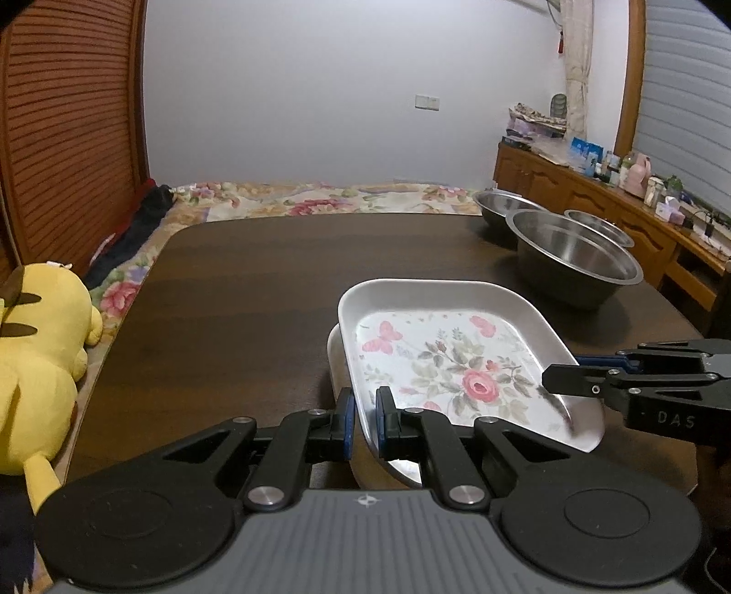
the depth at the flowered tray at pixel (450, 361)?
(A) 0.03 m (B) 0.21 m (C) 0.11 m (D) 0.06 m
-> (B)
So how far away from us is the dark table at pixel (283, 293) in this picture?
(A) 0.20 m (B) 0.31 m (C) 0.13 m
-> (B)
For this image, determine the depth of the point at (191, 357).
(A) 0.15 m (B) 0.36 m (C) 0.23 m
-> (C)
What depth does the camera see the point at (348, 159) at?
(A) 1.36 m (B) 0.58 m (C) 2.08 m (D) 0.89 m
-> (C)
